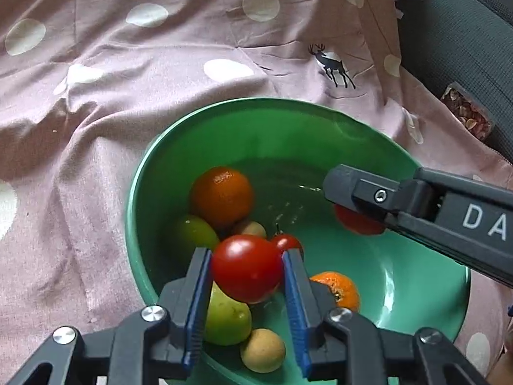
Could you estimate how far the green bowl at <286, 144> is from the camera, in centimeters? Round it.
25 centimeters

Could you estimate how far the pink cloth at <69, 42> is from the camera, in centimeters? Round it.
34 centimeters

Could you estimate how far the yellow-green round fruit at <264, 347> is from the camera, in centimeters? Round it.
15 centimeters

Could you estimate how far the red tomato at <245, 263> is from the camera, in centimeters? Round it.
11 centimeters

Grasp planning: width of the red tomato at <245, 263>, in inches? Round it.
1 inch

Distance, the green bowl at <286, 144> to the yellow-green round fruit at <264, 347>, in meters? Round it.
0.16 meters

